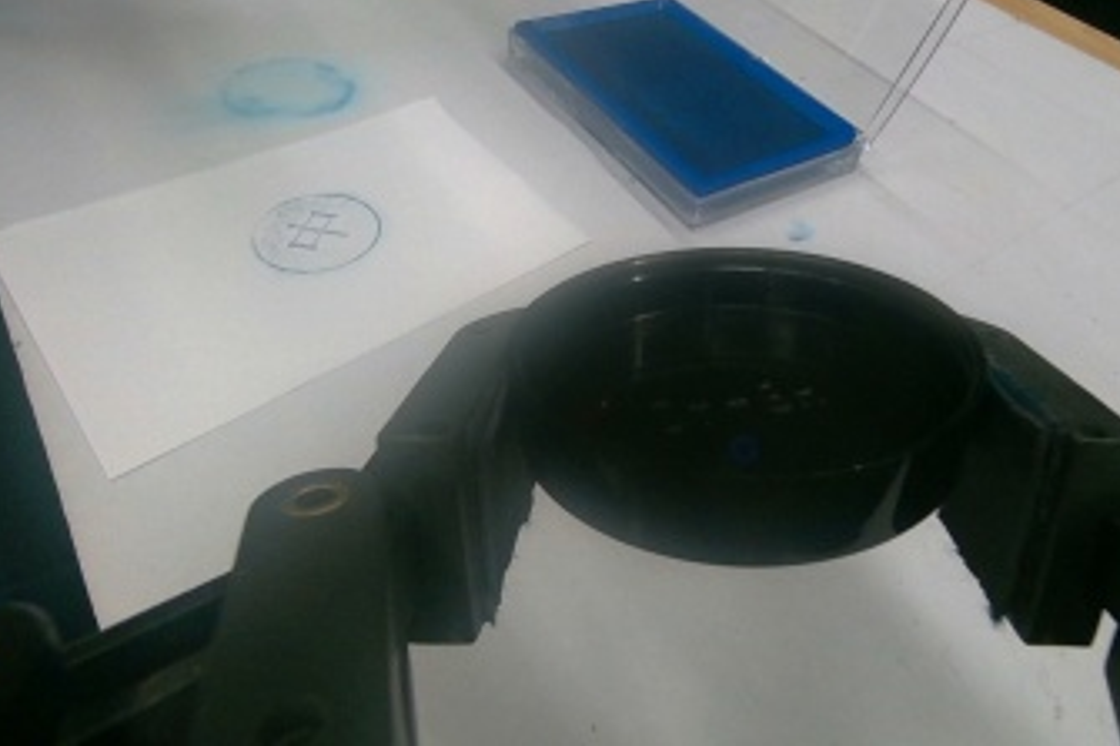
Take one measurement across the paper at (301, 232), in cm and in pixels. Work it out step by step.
True size ≈ 14.9 cm
Endpoints: (47, 360), (478, 144)
Size in the image = √((478 - 47)² + (360 - 144)²) = 482 px
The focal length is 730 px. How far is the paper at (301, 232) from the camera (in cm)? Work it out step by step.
Distance from the camera = focal length · true size / size in the image = 730 · 14.9 / 482 = 22.6 cm
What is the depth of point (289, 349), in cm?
20.4
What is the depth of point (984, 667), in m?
0.169
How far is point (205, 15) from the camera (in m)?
0.318
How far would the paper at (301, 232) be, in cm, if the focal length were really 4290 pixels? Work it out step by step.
Distance from the camera = focal length · true size / size in the image = 4290 · 14.9 / 482 = 132.6 cm
